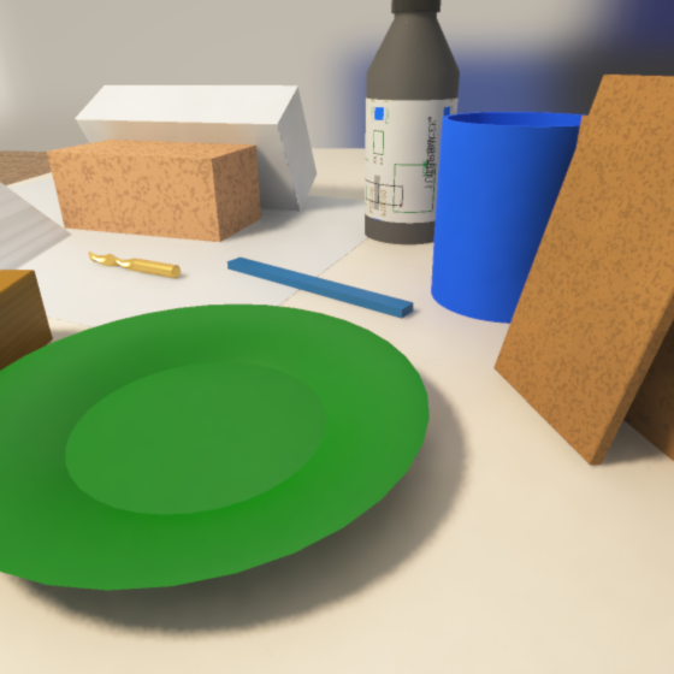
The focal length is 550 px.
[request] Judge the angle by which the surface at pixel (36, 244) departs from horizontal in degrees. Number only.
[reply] 42
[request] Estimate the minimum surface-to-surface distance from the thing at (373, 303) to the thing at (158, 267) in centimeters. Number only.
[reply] 2.8
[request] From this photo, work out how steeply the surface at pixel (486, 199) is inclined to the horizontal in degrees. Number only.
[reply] 90
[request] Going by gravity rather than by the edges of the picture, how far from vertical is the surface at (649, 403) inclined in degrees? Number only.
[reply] 0
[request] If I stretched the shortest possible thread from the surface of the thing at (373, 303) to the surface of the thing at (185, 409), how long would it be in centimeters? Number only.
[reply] 4.6
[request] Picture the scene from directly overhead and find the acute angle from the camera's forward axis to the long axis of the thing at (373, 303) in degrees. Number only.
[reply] 53
